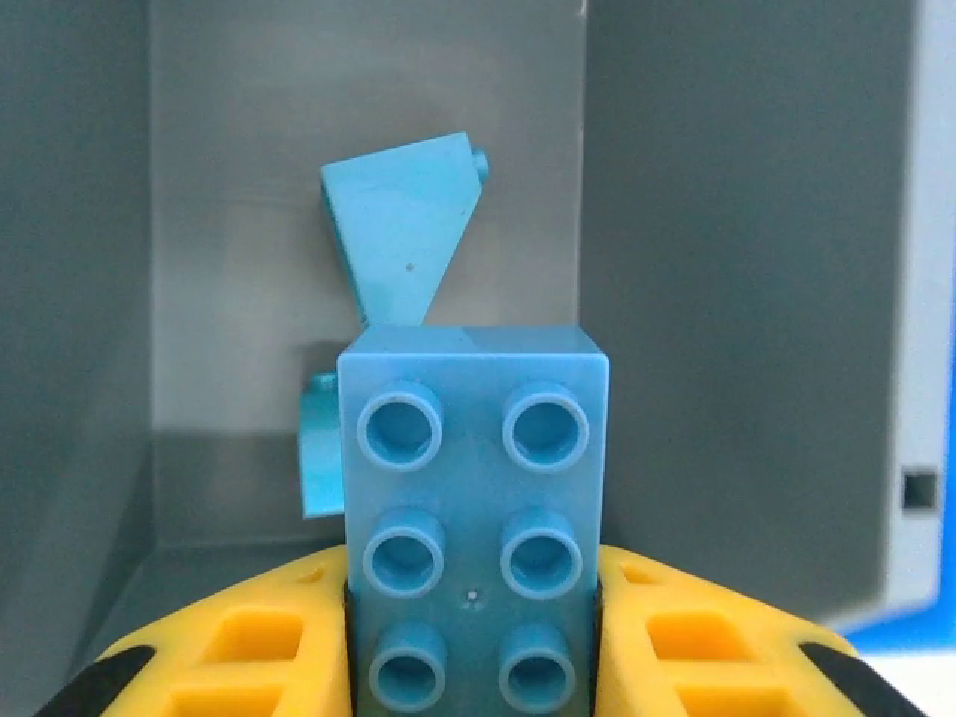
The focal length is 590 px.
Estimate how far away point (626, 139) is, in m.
0.165
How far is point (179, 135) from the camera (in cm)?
16.3
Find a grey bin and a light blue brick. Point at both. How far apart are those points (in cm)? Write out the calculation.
Grey bin: at (722, 187), depth ~ 12.6 cm
Light blue brick: at (399, 202), depth ~ 14.5 cm
Gap across the image ~ 7.2 cm
Depth gap = 14.5 - 12.6 = 1.9 cm
Distance = sqrt(gap across the image**2 + depth gap**2) = sqrt(7.2**2 + 1.9**2) = 7.4 cm
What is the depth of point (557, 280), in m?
0.192
